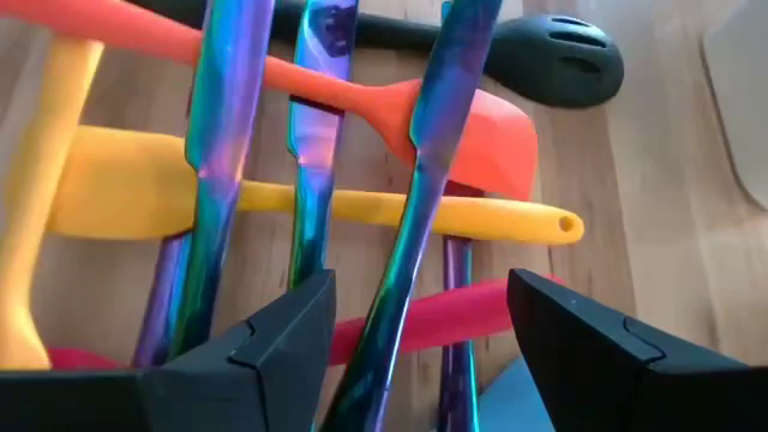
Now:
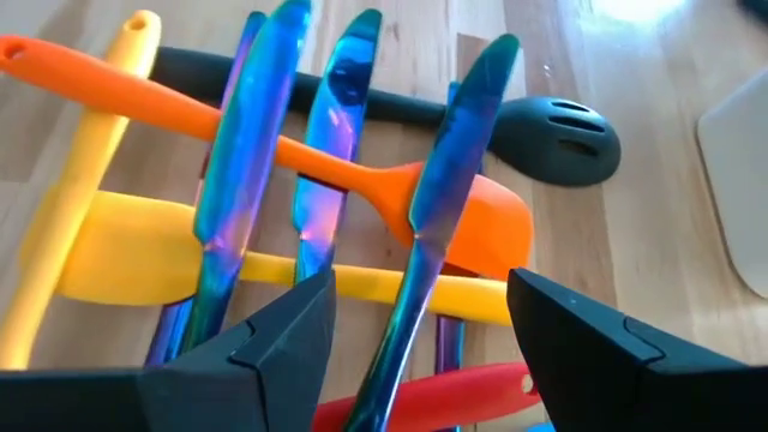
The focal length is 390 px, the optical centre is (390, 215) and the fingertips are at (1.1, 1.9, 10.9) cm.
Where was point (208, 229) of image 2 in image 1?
[200, 155]
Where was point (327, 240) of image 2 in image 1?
[326, 166]
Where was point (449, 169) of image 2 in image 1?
[447, 89]
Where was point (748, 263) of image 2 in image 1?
[749, 172]
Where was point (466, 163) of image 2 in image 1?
[464, 82]
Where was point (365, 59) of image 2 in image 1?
out of view
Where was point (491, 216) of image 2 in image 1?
[495, 132]
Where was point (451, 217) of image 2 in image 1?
[452, 139]
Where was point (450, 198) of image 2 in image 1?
[450, 119]
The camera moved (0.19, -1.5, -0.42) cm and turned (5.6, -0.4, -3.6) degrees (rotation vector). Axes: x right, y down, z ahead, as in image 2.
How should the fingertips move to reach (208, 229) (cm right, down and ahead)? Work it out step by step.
In image 1: (200, 155)
Lens distortion: small
Corrected for the turn = (200, 155) rotated by (-5.6, 0.4, 3.6) degrees = (208, 182)
Shift in y = 182 - 229 = -47 px
Pixels from centre = 182 - 215 = -33 px
Depth = (focal length * move down - pixels from centre * move ahead) / shift = (390 * (-1.5) - (-33) * (-0.42)) / (-47) = (-585 - 13.86) / (-47) = -598.86 / (-47) = 12.7 cm
Right of the camera = (x - centre x) * depth / focal length = (208 - 390) * 12.7 / 390 = -5.9 cm
Down from the camera = (y - centre y) * depth / focal length = (229 - 215) * 12.7 / 390 = 0.5 cm
Offset = (right, down, depth) - fingertips = (-5.9, 0.5, 12.7) - (1.1, 1.9, 10.9) = (-7.0, -1.4, 1.8) cm
Between the fingers? no
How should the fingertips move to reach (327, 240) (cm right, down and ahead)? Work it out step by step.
In image 1: (326, 166)
Lens distortion: small
Corrected for the turn = (326, 166) rotated by (-5.6, 0.4, 3.6) degrees = (331, 201)
Shift in y = 201 - 240 = -39 px
Pixels from centre = 201 - 215 = -14 px
Depth = (focal length * move down - pixels from centre * move ahead) / shift = (390 * (-1.5) - (-14) * (-0.42)) / (-39) = (-585 - 5.88) / (-39) = -590.88 / (-39) = 15.2 cm
Right of the camera = (x - centre x) * depth / focal length = (327 - 390) * 15.2 / 390 = -2.5 cm
Down from the camera = (y - centre y) * depth / focal length = (240 - 215) * 15.2 / 390 = 1.0 cm
Offset = (right, down, depth) - fingertips = (-2.5, 1.0, 15.2) - (1.1, 1.9, 10.9) = (-3.6, -0.9, 4.3) cm
Between the fingers? no
